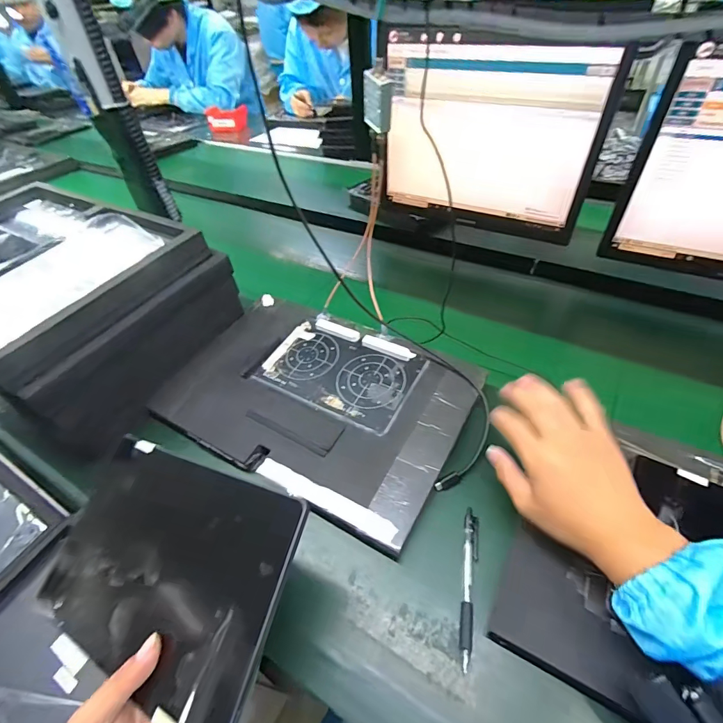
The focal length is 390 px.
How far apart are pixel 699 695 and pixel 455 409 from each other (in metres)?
0.295

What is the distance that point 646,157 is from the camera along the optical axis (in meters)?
0.533

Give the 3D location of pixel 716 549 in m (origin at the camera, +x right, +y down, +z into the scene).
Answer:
(0.241, 0.128, 0.265)

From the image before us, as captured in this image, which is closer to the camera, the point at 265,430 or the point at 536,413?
the point at 536,413

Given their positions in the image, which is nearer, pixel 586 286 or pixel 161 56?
pixel 586 286

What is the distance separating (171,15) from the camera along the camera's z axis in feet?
4.747

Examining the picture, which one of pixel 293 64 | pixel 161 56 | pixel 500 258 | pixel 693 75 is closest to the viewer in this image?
pixel 693 75

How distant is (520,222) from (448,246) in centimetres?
16.5

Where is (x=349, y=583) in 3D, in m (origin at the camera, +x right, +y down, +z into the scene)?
(-0.012, 0.219, 0.385)

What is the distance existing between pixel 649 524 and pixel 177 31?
2063mm

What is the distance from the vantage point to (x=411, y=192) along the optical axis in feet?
2.558

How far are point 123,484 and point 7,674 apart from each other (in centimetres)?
22.0

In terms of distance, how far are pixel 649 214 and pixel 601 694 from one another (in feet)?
1.978

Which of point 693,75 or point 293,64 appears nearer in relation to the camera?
point 693,75

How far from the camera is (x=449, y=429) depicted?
46.4cm

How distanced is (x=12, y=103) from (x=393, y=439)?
2.437 metres

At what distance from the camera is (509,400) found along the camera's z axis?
0.388 meters

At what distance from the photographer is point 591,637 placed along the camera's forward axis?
1.059 feet

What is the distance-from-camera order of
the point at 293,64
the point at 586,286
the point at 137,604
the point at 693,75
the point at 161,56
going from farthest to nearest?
the point at 161,56
the point at 293,64
the point at 586,286
the point at 693,75
the point at 137,604

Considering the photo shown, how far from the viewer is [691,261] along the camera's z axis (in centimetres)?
59.4

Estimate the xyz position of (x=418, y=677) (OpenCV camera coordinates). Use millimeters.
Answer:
(49, 272, 336)

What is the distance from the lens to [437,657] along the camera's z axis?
34.3 centimetres

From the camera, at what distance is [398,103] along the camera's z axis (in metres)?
0.664
